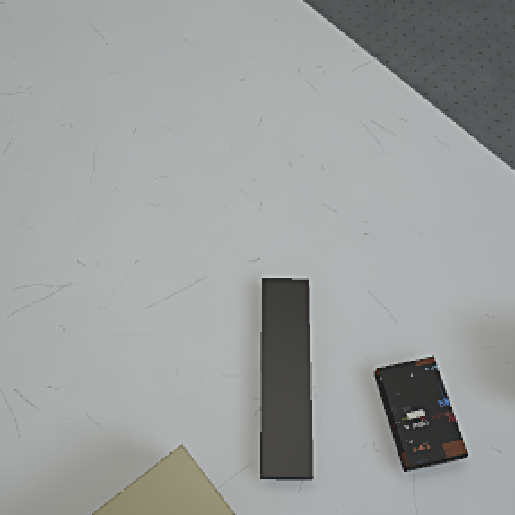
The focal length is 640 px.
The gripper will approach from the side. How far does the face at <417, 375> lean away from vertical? Roughly 90°.
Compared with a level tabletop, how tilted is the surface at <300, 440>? Roughly 0°.
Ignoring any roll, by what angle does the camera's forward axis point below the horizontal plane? Roughly 62°.
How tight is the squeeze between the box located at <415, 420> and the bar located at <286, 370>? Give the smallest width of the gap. Roughly 1.4in.
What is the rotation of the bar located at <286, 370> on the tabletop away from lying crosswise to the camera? Roughly 89°.
